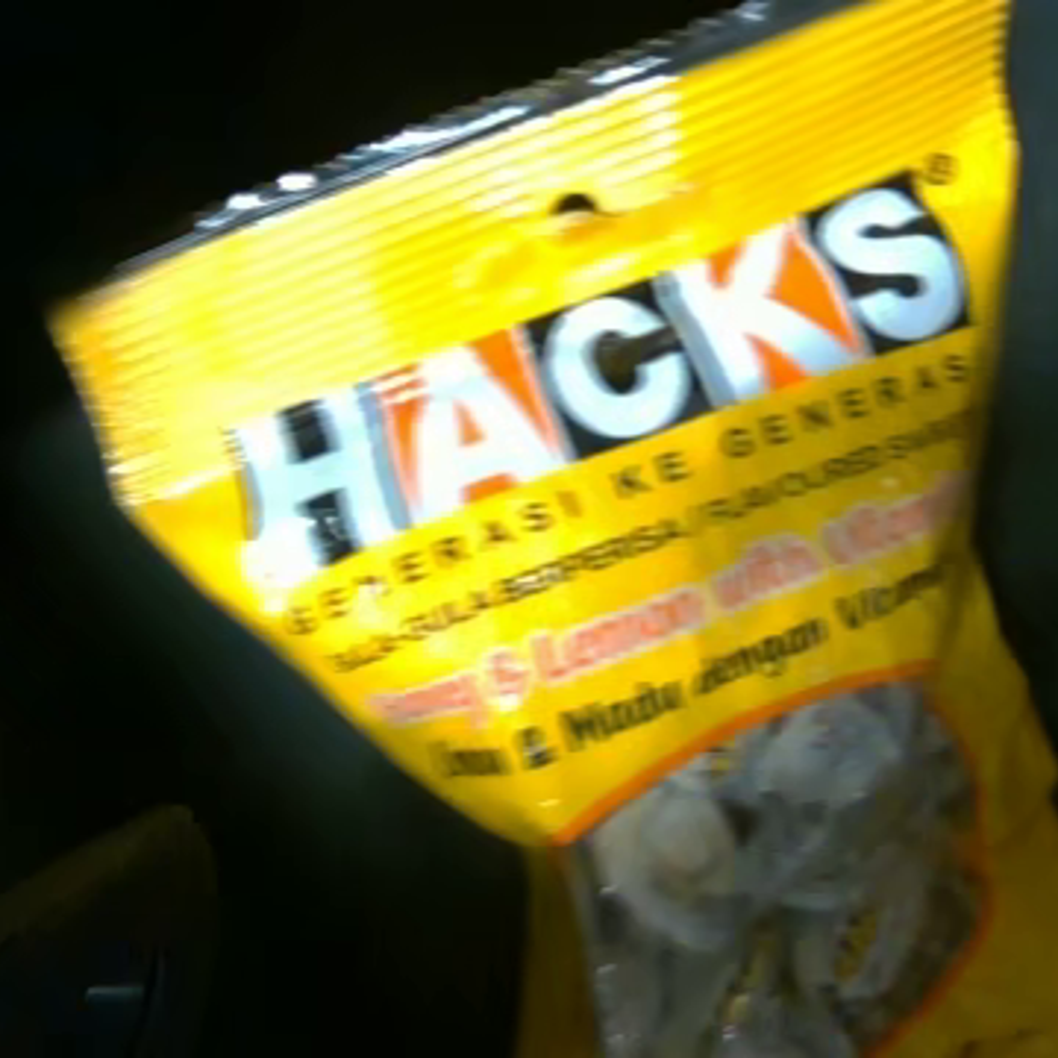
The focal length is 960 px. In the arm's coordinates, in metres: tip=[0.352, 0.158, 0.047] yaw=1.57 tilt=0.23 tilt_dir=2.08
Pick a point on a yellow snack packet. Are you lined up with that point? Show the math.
Yellow snack packet: pixel (533, 392)
Where the gripper would land: (561, 639)
Gap right in the image ≈ -0.005 m
Gap up in the image ≈ 0.044 m
Image right, in the arm's axes = (cos(yaw), sin(yaw)) = (cos(1.57), sin(1.57)) = (0.001, 1.000)
Image up, in the arm's axes = (-sin(yaw), cos(yaw)) = (-1.000, 0.001)
Move = gap right × image right + gap up × image up = -0.005 × (0.001, 1.000) + 0.044 × (-1.000, 0.001) = (-0.044, -0.005) m
Target = tip + move = (0.352, 0.158) + (-0.044, -0.005) = (0.308, 0.153) m
Length of the move = √((-0.044)² + (-0.005)²) = 0.044 m
Lined up (within 0.02 m)? 0.044 ≥ 0.02, so no
